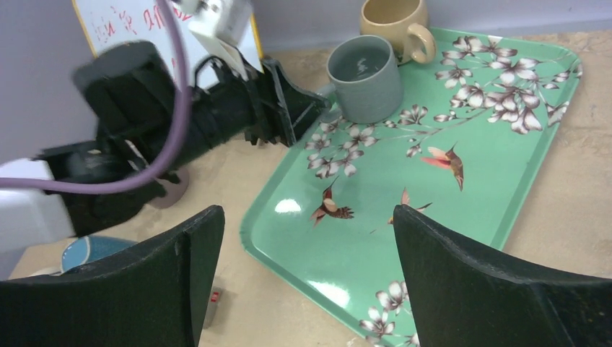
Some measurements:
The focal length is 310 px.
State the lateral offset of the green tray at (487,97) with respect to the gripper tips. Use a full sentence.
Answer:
In the left-right direction, the green tray is displaced from the claw by 24.3 cm to the right.
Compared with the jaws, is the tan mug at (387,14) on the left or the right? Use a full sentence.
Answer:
Aligning the TCP with the tan mug at (387,14) requires a shift to the right.
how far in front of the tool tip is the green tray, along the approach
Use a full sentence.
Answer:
Along the tool axis, the green tray sits beyond the tool tip by 27.1 cm.
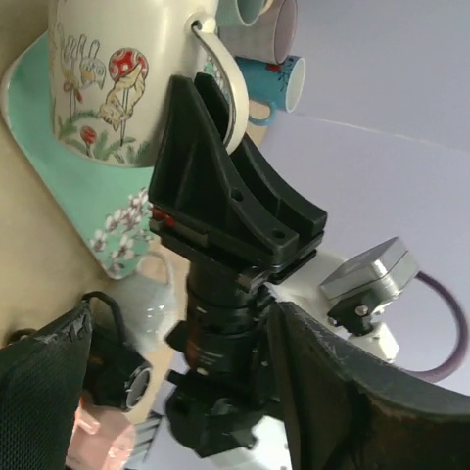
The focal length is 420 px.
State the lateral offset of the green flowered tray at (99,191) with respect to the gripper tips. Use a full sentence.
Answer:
In the left-right direction, the green flowered tray is displaced from the claw by 11.5 cm to the left.
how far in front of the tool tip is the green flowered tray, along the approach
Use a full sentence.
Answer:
Along the tool axis, the green flowered tray sits beyond the tool tip by 26.9 cm.
